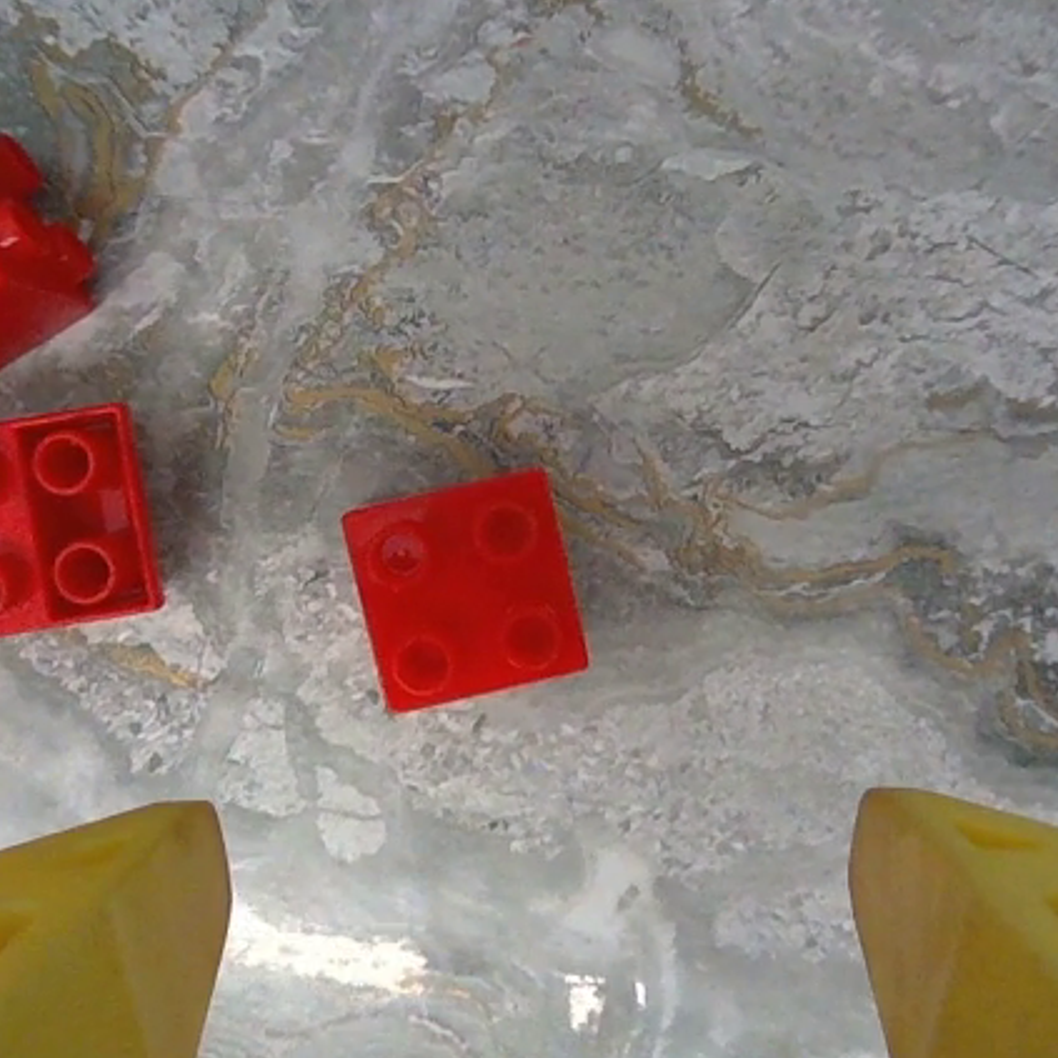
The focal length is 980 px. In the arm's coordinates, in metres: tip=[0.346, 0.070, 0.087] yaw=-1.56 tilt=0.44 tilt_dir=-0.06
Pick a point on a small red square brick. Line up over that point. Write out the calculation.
Small red square brick: pixel (463, 586)
Going straight down, the gripper lands at: (524, 680)
Gap right in the image ≈ -0.009 m
Gap up in the image ≈ 0.019 m
Image right, in the arm's axes = (cos(yaw), sin(yaw)) = (cos(-1.56), sin(-1.56)) = (0.011, -1.000)
Image up, in the arm's axes = (-sin(yaw), cos(yaw)) = (1.000, 0.011)
Move = gap right × image right + gap up × image up = -0.009 × (0.011, -1.000) + 0.019 × (1.000, 0.011) = (0.019, 0.009) m
Goal = tip + move = (0.346, 0.070) + (0.019, 0.009) = (0.365, 0.079) m
Length of the move = √(0.019² + 0.009²) = 0.021 m
Lined up already (within 0.02 m)? 0.021 ≥ 0.02, so no
